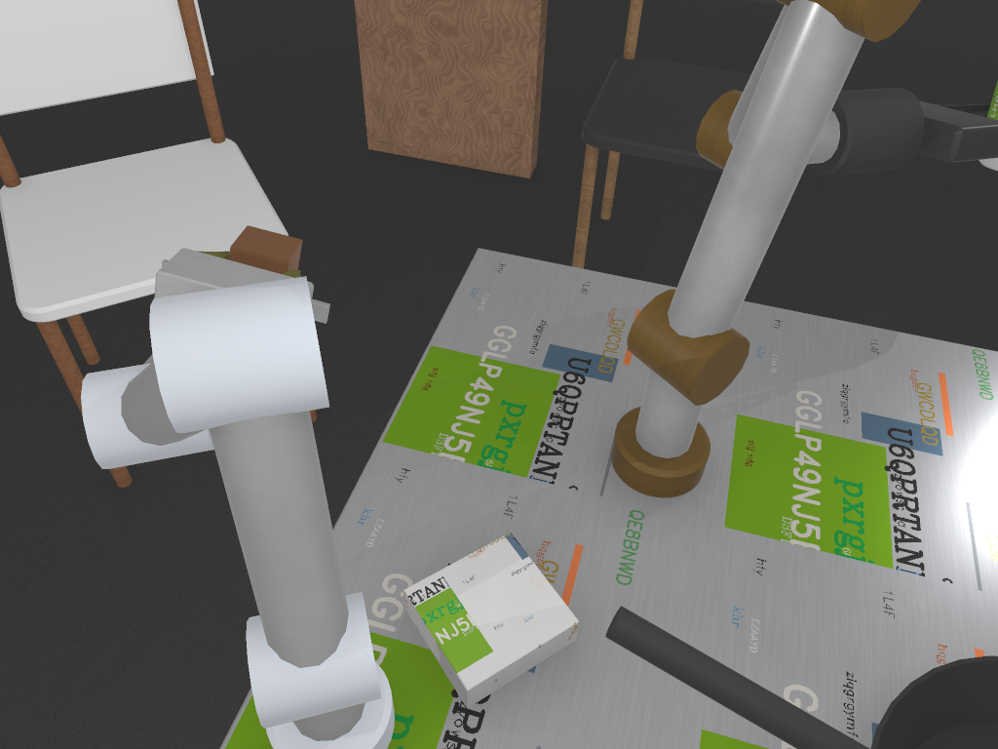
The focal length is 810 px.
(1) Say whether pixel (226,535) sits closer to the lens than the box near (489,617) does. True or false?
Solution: False.
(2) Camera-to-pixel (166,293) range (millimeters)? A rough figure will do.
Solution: 602 millimeters.
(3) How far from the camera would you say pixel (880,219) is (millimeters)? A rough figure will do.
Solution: 2327 millimeters.
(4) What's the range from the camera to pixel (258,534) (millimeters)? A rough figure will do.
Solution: 386 millimeters.
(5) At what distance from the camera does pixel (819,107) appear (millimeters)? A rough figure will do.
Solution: 468 millimeters.
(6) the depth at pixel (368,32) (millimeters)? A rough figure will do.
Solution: 2244 millimeters.
